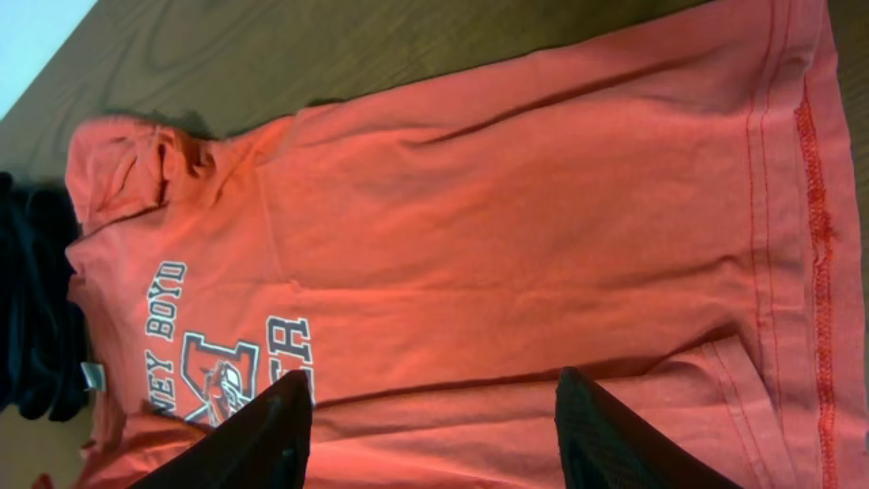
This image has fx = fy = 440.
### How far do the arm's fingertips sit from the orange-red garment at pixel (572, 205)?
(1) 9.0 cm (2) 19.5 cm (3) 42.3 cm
(2)

